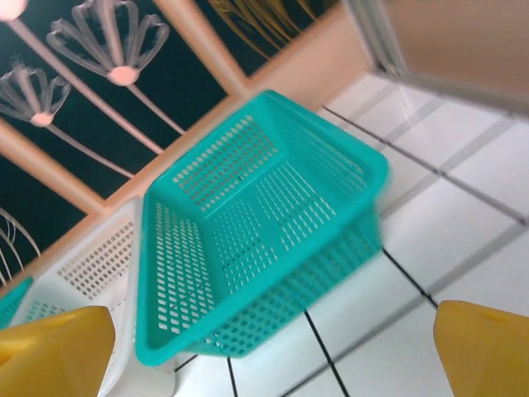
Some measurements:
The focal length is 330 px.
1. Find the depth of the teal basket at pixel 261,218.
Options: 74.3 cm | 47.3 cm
47.3 cm
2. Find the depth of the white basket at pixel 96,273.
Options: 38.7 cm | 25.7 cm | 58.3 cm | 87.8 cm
58.3 cm
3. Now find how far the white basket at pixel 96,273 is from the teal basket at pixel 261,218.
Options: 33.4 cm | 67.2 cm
33.4 cm
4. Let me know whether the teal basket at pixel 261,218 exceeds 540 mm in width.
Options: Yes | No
No
